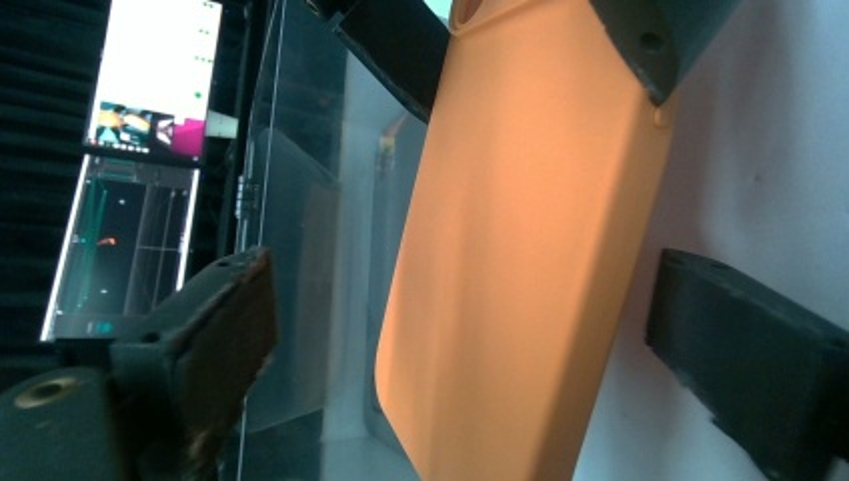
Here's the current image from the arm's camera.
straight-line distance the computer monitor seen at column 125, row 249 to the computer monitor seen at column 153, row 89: 53.4 centimeters.
